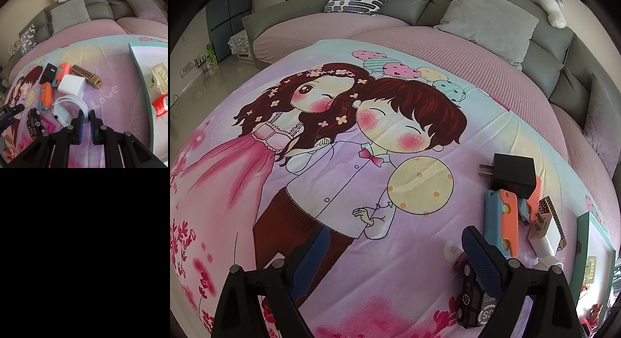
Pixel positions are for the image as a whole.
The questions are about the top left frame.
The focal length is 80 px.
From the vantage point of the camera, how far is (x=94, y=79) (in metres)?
0.14

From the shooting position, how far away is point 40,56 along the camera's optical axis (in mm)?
406

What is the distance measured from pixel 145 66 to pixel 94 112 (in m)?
0.14

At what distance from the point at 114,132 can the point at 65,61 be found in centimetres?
23.1

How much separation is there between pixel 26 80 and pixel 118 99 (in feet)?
1.16

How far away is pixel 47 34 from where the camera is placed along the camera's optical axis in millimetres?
825

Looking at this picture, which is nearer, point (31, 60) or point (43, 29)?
point (31, 60)

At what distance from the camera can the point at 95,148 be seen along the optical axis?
0.09m

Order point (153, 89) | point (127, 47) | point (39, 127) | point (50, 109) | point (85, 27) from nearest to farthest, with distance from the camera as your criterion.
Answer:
1. point (153, 89)
2. point (39, 127)
3. point (50, 109)
4. point (127, 47)
5. point (85, 27)

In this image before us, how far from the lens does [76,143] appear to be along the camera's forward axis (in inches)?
2.35

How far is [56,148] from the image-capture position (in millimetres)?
44

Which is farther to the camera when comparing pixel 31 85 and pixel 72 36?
pixel 72 36

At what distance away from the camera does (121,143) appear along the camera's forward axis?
0.180 ft

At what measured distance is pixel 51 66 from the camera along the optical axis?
19.4 cm

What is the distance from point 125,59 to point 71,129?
0.17 meters

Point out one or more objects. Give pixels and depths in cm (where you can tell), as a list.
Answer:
- red tube [164,104]
- white band [71,103]
- cream hair clip [163,78]
- white charger [72,86]: 14.0 cm
- black toy car [34,123]: 12.1 cm
- green-rimmed white tray [147,98]: 8.3 cm

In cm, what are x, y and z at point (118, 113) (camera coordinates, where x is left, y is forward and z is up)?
(-5.3, 10.6, -4.3)

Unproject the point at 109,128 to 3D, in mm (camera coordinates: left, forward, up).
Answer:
(-27, 71, -46)
